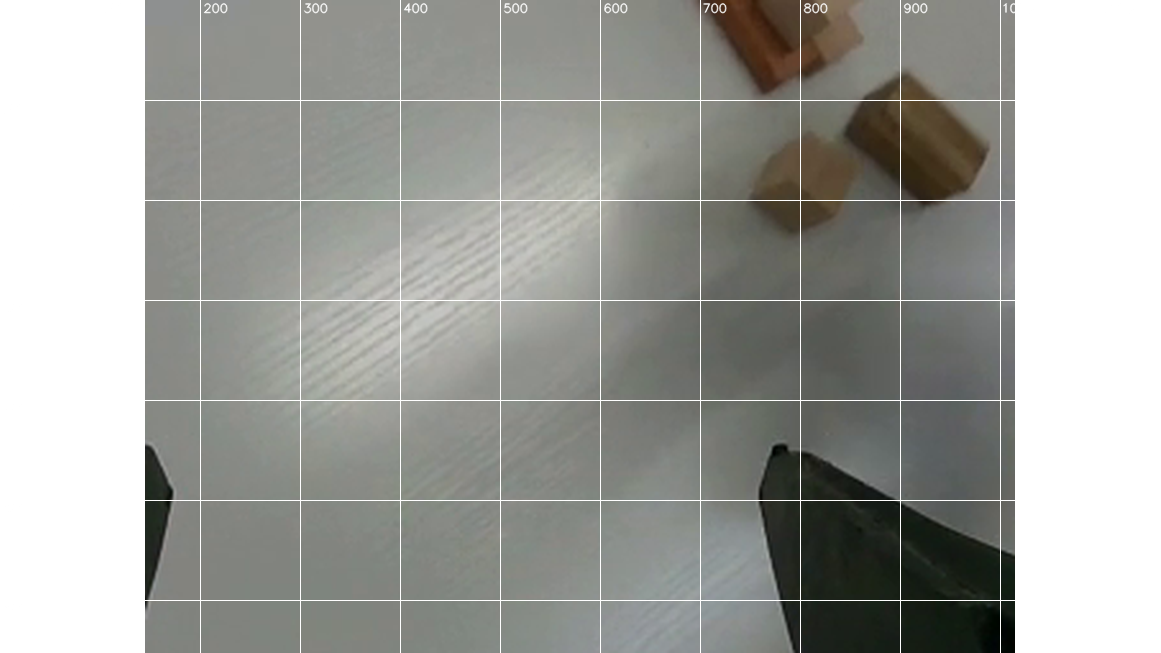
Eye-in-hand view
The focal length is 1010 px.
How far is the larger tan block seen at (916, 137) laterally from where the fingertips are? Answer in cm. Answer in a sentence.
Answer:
It's 20.4 cm to the right.
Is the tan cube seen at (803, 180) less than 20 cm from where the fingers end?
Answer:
no
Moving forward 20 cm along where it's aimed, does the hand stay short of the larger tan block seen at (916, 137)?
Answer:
yes
